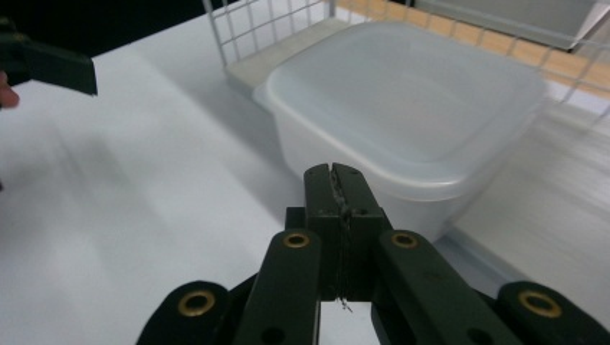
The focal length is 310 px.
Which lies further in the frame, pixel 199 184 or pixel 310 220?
pixel 199 184

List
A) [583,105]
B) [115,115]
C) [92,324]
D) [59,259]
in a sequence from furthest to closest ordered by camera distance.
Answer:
1. [115,115]
2. [583,105]
3. [59,259]
4. [92,324]

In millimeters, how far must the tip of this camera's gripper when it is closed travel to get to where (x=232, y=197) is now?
129

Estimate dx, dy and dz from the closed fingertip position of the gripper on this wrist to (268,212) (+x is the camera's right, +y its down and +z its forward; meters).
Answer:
(-0.033, 0.018, 0.102)

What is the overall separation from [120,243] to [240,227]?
82 mm

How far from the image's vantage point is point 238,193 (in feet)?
0.75

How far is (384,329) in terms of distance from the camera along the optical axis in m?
0.07

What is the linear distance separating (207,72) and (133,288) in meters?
0.23

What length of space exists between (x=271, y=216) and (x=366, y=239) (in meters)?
0.14

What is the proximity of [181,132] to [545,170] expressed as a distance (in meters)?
0.28

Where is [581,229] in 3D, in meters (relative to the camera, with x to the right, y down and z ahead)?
(0.152, 0.031, 0.169)

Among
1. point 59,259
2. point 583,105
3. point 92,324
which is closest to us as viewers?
point 92,324

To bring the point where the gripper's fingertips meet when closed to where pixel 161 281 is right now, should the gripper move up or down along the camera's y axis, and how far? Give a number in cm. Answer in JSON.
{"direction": "down", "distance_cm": 5.7}

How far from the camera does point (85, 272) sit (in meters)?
0.20

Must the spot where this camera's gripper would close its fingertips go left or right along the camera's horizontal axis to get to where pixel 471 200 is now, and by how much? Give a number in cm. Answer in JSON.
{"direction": "right", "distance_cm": 8.6}

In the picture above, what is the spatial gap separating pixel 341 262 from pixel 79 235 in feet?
0.70

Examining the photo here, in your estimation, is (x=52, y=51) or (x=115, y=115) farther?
(x=115, y=115)

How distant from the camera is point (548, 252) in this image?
162mm

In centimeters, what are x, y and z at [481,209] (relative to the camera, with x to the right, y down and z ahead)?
(10.4, 2.1, 18.2)

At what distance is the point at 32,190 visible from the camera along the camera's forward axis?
0.24 meters

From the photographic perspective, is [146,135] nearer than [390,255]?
No

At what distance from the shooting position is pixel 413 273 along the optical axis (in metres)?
0.06

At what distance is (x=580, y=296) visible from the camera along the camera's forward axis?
0.15 metres

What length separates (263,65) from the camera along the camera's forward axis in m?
0.31

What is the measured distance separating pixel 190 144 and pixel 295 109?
14.1cm

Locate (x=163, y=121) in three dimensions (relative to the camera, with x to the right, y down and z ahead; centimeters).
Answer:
(-13.1, -4.8, 29.0)

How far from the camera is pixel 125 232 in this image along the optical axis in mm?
214
